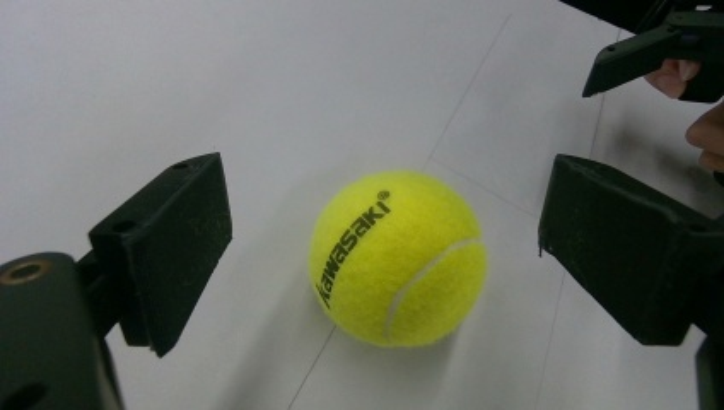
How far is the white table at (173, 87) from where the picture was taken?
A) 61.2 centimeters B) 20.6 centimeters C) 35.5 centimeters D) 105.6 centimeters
B)
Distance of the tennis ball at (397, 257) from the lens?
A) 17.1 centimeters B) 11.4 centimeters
B)
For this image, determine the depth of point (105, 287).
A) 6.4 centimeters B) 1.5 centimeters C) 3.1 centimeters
A)
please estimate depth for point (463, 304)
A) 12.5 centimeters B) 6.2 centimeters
A)
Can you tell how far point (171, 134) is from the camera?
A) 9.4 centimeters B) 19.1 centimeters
B)
